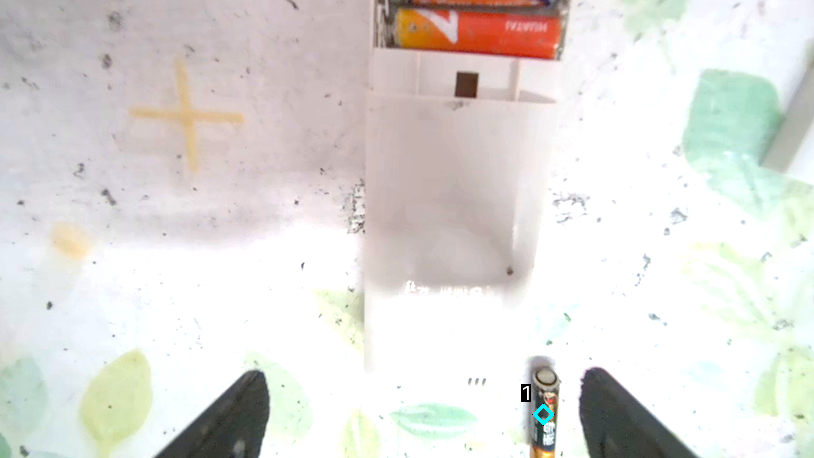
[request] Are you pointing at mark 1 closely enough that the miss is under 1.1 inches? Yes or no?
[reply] no
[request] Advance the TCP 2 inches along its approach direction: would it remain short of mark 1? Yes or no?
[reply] no
